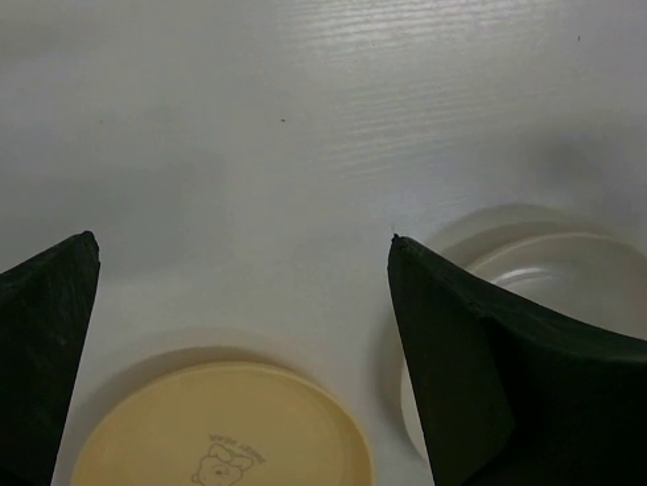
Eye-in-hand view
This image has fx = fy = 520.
The orange-yellow plate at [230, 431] is positioned to the gripper's left.
The approach-axis offset between the TCP and the orange-yellow plate is 1.4 cm.
